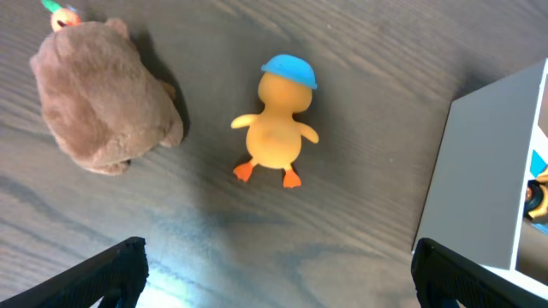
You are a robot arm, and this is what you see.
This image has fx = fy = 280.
If you rotated this photo by 180 degrees, would the blue cap seen at 284,65 be the higher of the two, compared with the brown plush seen at 111,115?
(1) yes
(2) no
Answer: (2) no
Sweeping your gaze from the left side of the picture, which of the blue cap seen at 284,65 or the brown plush seen at 111,115 would you notice earlier?
(1) the blue cap
(2) the brown plush
Answer: (2) the brown plush
To measure how far the brown plush seen at 111,115 is from the gripper, holding the tape's zero end at the brown plush seen at 111,115, which way would the tape run as seen from the camera, right or left?
(1) left
(2) right
Answer: (2) right
If this photo were turned upside down, which would then appear higher in it: the blue cap seen at 284,65 or the brown plush seen at 111,115?
(1) the brown plush
(2) the blue cap
Answer: (1) the brown plush
